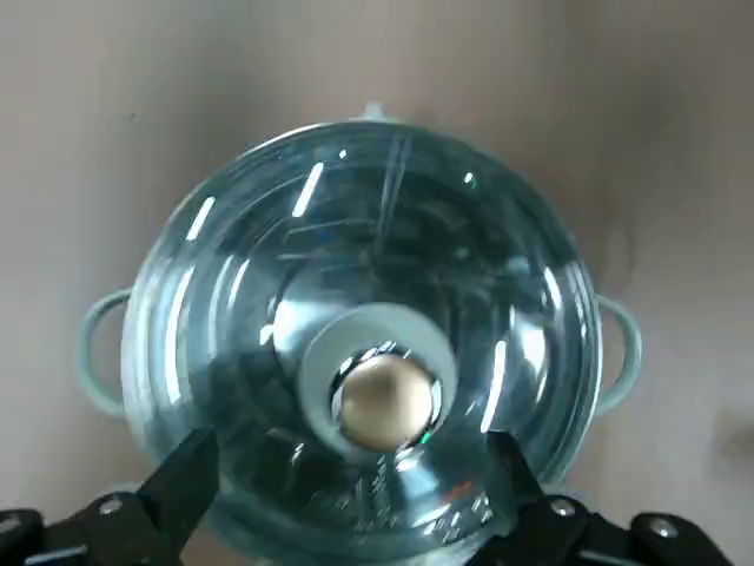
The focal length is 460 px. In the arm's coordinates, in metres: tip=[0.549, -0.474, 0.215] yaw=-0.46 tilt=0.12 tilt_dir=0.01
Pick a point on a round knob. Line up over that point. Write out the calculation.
Round knob: pixel (383, 399)
Where the gripper would land: (352, 414)
Error right in the image ≈ 0.012 m
Error up in the image ≈ 0.006 m
Image right, in the arm's axes = (cos(yaw), sin(yaw)) = (cos(-0.46), sin(-0.46)) = (0.896, -0.444)
Image up, in the arm's axes = (-sin(yaw), cos(yaw)) = (0.444, 0.896)
Move = error right × image right + error up × image up = 0.012 × (0.896, -0.444) + 0.006 × (0.444, 0.896) = (0.013, 0.000) m
Goal = tip + move = (0.549, -0.474) + (0.013, 0.000) = (0.562, -0.474) m
Length of the move = √(0.013² + 0.000²) = 0.013 m
Lined up to begin with (within 0.02 m)? 0.013 < 0.02, so yes
